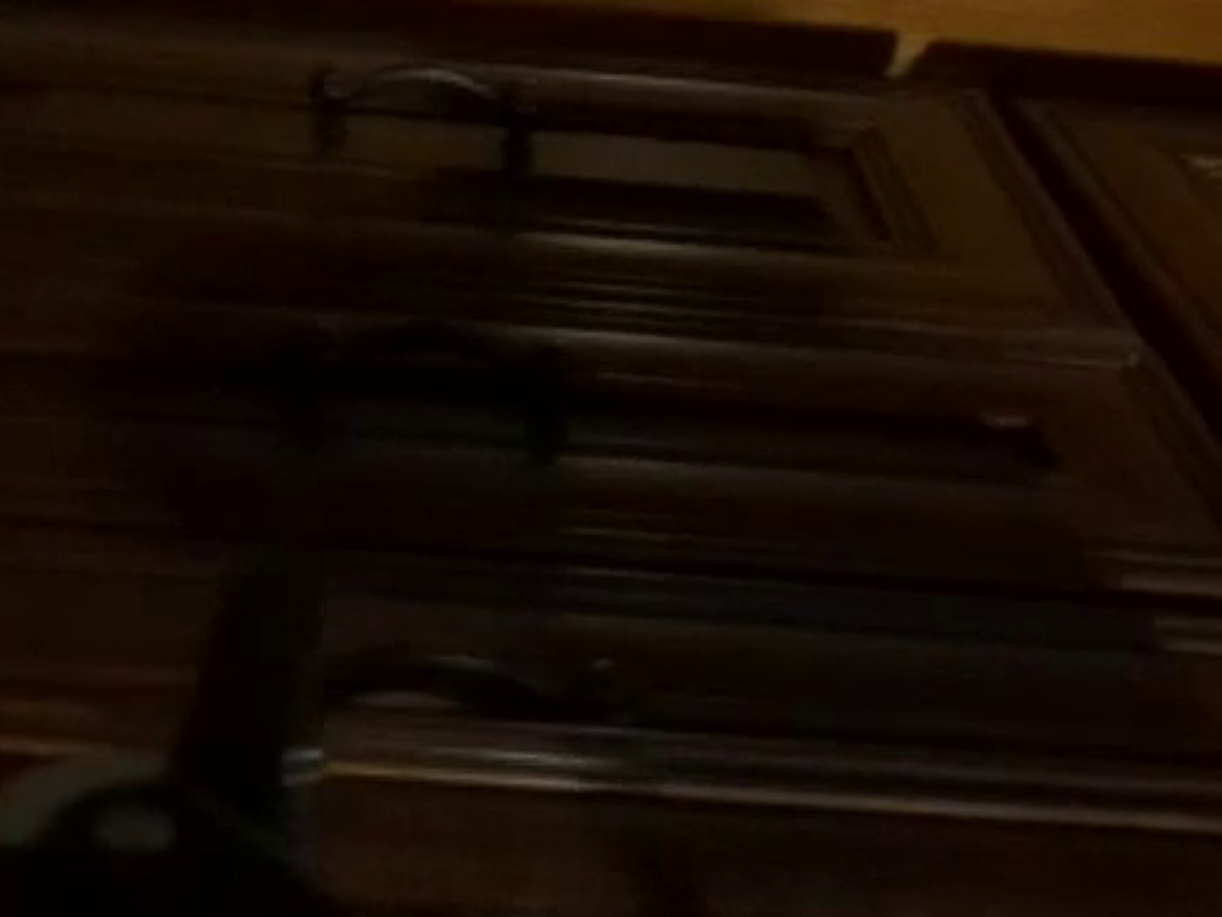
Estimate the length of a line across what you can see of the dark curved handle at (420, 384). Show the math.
True span ≈ 9.0 cm
Endpoints: (284, 374), (570, 397)
Apparent span = sqrt((570 - 284)^2 + (397 - 374)^2) = 287 px
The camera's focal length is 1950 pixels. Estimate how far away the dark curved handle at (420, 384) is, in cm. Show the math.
Depth = focal length * true span / apparent span = 1950 * 9.0 / 287 = 61.1 cm
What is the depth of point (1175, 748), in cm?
48.6
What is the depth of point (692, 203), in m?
0.761
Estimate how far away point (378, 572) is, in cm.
51.9
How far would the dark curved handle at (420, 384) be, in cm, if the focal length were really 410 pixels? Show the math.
Depth = focal length * true span / apparent span = 410 * 9.0 / 287 = 12.9 cm
